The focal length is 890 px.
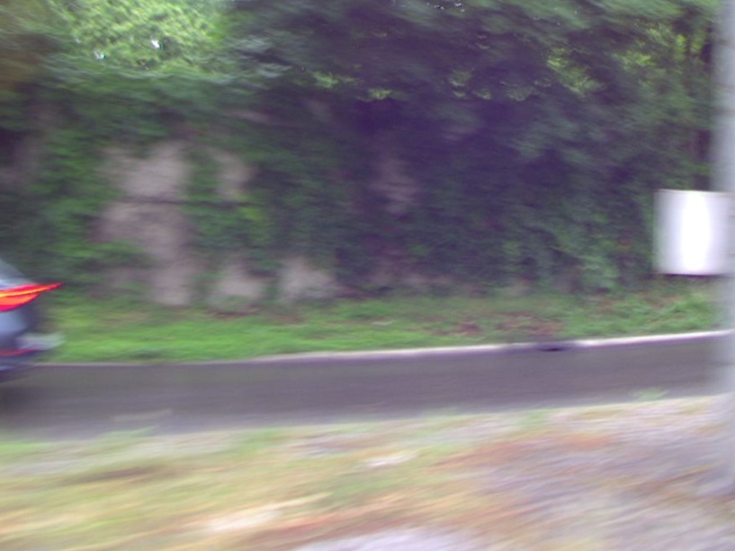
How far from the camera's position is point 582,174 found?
503 inches

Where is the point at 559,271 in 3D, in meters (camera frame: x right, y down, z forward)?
(2.88, -0.06, 13.24)

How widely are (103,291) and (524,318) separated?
555 cm

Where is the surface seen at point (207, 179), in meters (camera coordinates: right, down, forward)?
(-2.07, -1.22, 11.81)

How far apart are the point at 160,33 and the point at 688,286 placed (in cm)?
4127

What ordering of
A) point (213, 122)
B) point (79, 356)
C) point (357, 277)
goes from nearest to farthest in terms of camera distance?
1. point (79, 356)
2. point (213, 122)
3. point (357, 277)

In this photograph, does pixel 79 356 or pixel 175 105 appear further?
pixel 175 105

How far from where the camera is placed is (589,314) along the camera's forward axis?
1212 cm

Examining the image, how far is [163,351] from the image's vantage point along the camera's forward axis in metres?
10.1

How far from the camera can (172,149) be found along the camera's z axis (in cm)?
1184

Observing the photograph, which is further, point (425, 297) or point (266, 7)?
point (425, 297)

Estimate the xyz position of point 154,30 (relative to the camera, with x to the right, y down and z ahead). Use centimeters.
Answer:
(-1198, -1336, 5056)

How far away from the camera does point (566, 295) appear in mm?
12843

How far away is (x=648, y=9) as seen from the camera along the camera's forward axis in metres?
9.68

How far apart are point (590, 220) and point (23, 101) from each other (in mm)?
8231

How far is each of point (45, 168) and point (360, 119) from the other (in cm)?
439

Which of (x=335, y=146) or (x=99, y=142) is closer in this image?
(x=99, y=142)

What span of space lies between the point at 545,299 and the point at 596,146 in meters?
2.22

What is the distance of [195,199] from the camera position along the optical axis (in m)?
11.9

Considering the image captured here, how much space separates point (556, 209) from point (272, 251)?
4.07 m

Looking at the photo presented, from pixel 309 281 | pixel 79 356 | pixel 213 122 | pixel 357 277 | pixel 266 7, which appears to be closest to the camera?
pixel 79 356

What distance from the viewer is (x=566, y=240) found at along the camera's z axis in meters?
12.7

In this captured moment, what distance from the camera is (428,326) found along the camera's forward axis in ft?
36.1
